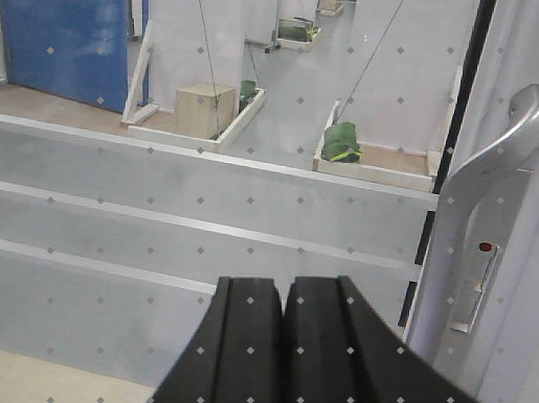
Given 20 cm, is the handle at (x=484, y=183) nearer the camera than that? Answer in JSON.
{"estimate": false}

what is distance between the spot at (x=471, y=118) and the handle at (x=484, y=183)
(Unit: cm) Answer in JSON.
{"estimate_cm": 6.0}

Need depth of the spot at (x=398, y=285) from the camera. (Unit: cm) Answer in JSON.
{"estimate_cm": 45.6}

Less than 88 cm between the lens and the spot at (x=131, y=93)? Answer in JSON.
{"estimate": true}

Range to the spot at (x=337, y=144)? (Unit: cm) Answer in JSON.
{"estimate_cm": 41.0}

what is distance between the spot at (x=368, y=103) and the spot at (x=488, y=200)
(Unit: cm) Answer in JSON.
{"estimate_cm": 11.5}

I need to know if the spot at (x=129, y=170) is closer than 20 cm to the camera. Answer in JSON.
{"estimate": false}

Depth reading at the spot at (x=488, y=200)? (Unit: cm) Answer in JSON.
{"estimate_cm": 38.0}

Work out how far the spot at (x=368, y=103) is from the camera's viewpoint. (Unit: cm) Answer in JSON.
{"estimate_cm": 39.7}

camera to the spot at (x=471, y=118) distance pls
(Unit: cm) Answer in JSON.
{"estimate_cm": 36.5}

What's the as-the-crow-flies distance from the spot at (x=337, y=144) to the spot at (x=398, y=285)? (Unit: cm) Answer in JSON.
{"estimate_cm": 14.1}

